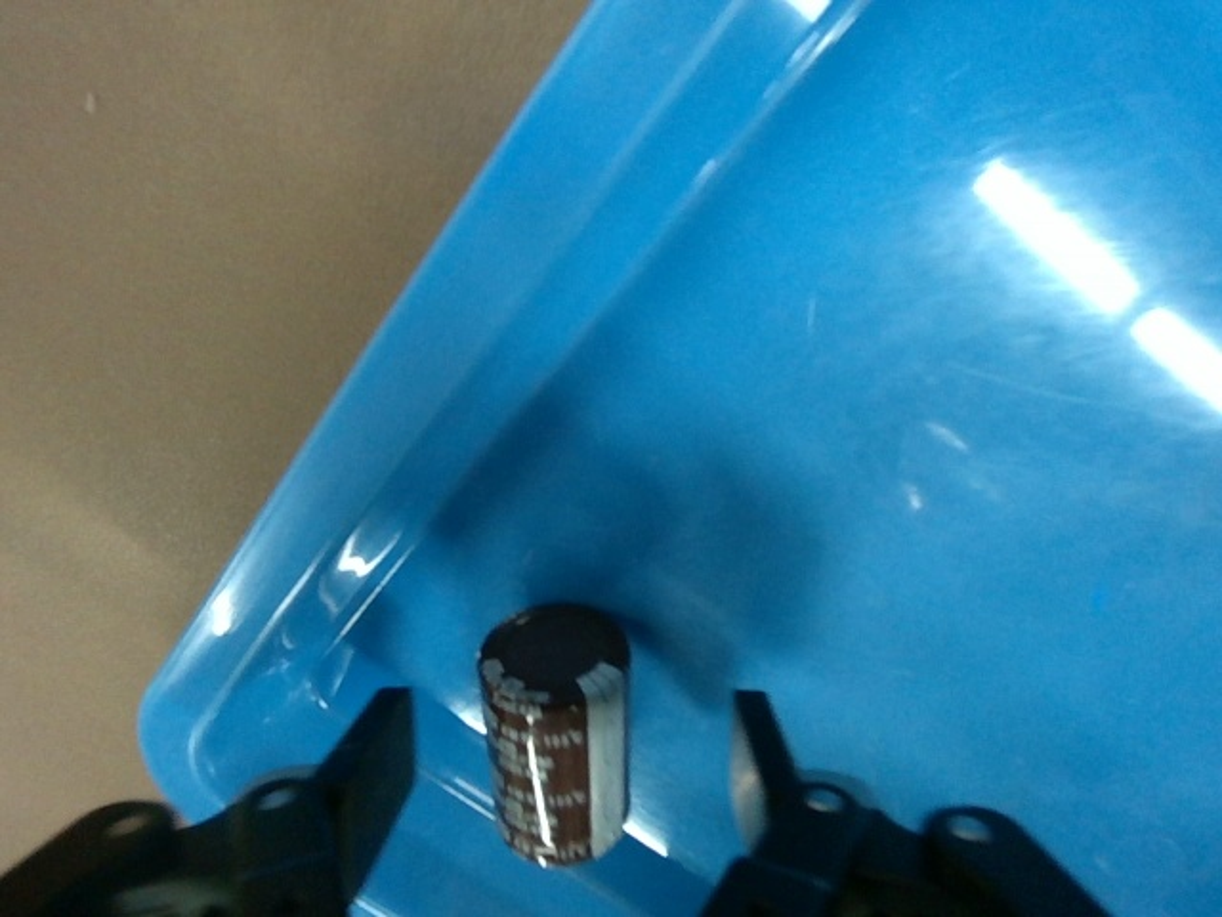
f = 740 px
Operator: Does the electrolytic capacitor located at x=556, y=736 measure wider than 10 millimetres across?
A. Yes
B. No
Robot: A
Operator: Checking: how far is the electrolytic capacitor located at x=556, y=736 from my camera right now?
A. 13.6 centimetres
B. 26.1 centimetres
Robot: A
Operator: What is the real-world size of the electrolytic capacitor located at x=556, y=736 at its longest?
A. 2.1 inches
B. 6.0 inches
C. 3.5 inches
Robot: A
